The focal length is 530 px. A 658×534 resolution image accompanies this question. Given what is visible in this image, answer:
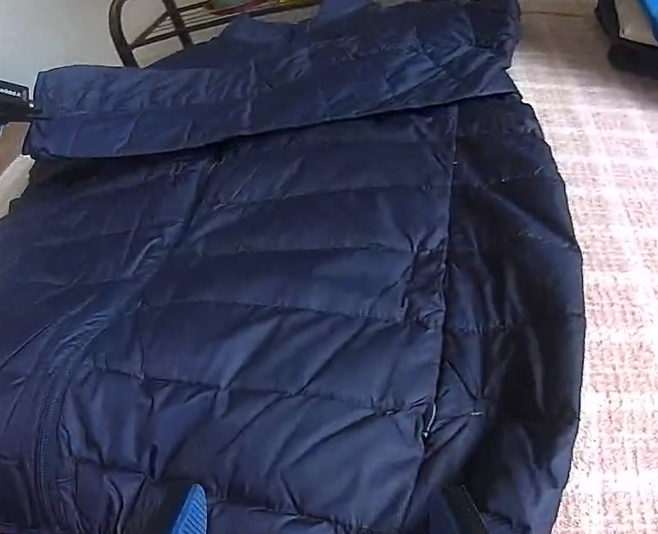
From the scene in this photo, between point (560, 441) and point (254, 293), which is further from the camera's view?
point (254, 293)

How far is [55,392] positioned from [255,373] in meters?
0.117

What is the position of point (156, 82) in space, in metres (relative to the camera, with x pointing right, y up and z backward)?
(-0.191, 0.216, -0.560)

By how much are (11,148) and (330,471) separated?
6.299 feet

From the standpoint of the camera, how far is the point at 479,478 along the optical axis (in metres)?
0.195

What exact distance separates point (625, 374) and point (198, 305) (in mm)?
232

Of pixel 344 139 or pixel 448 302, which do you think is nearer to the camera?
pixel 448 302

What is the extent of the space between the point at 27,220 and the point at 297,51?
0.340 metres

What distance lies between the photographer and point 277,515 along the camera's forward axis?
0.649 ft

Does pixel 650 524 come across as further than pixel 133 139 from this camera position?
No

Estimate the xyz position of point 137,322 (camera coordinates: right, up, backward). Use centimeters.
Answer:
(-11.1, -3.0, -29.3)

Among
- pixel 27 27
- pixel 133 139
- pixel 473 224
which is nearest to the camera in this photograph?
pixel 473 224

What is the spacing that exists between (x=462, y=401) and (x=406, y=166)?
0.185 meters

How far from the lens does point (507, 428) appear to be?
20.8cm

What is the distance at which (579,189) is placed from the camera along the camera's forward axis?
33.2 cm

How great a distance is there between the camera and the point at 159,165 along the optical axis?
470 mm

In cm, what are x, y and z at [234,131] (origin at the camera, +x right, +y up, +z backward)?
(-8.2, 12.2, -45.6)

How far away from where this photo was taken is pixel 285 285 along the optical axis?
29.3 centimetres

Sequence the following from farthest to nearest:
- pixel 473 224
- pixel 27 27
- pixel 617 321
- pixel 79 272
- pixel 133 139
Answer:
pixel 27 27 → pixel 133 139 → pixel 79 272 → pixel 473 224 → pixel 617 321

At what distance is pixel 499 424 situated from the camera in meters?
0.211

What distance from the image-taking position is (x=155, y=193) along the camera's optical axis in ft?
1.425

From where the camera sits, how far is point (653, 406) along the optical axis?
0.216 meters

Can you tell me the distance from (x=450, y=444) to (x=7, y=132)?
2.196 m
